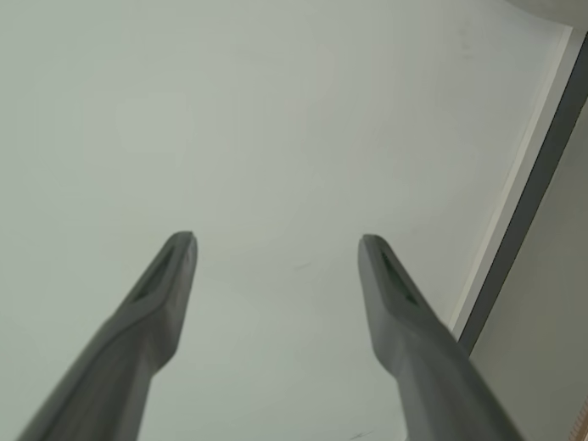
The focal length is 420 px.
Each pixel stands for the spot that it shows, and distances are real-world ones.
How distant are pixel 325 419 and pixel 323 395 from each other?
0.278ft

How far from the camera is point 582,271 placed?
60.2cm

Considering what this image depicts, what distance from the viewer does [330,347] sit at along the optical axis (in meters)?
0.805

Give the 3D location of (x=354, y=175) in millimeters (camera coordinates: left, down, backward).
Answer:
(-88, -68, -624)

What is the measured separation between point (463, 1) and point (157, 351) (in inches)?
22.90

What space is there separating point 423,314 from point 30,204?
2.116 ft

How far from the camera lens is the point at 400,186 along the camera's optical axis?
0.644 m

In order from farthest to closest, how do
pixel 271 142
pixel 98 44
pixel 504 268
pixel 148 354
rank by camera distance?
1. pixel 504 268
2. pixel 271 142
3. pixel 98 44
4. pixel 148 354

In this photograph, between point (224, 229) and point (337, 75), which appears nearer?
point (337, 75)

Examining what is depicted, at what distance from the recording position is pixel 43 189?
57.4cm

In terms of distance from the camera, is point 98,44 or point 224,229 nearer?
point 98,44

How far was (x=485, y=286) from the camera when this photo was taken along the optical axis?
2.520 ft

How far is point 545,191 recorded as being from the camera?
0.677 metres

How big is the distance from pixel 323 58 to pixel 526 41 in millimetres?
277

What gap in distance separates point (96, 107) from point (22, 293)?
1.143ft

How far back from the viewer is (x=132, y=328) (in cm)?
7.9

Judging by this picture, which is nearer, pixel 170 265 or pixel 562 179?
pixel 170 265

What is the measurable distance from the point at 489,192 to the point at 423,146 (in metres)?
0.149

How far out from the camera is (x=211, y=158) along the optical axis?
58.2 cm

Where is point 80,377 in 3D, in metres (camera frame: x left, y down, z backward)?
(0.036, 0.026, -0.068)

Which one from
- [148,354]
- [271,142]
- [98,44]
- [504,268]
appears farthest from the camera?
[504,268]

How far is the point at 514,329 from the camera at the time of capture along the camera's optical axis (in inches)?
29.15

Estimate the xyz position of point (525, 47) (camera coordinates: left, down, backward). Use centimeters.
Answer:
(-31.1, -23.3, -56.0)
